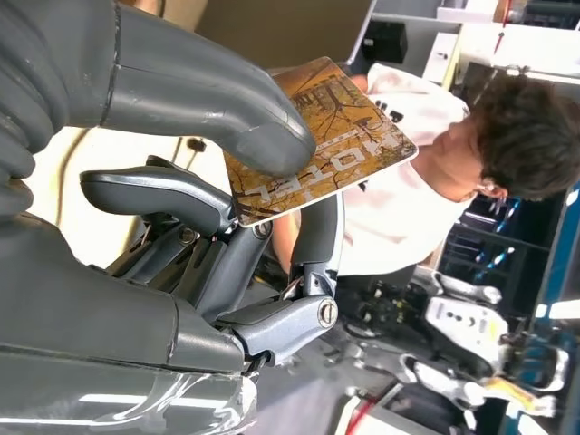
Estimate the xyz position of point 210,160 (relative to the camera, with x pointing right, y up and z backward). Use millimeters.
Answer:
(-116, 83, -577)

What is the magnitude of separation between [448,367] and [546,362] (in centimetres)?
42.9

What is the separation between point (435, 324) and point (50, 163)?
1.795 m

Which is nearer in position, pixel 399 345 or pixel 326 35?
pixel 326 35

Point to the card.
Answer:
(327,144)

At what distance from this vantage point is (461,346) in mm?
1741

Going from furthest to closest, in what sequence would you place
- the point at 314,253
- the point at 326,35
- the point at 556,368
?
1. the point at 556,368
2. the point at 326,35
3. the point at 314,253

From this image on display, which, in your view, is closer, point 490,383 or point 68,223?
point 68,223

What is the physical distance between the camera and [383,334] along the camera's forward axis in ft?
6.332

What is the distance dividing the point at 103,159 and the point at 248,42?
0.631ft

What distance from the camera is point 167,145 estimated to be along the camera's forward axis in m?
0.488

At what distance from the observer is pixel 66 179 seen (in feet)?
1.242

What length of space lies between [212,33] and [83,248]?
0.886ft

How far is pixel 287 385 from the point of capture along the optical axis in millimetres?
3905

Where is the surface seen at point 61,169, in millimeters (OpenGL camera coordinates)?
(-216, 46, -374)

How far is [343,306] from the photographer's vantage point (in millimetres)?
2106

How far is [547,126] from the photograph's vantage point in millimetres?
636

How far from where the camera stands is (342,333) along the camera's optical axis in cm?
201.5
